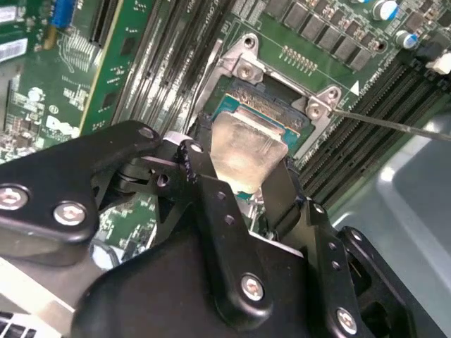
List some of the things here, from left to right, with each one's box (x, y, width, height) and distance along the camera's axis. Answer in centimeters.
- green motherboard: [0, 0, 451, 260], 15.2 cm
- black memory slot: [89, 0, 29, 47], 13.0 cm
- cylindrical capacitor: [395, 30, 24, 19], 13.6 cm
- white connector: [426, 51, 25, 24], 13.2 cm

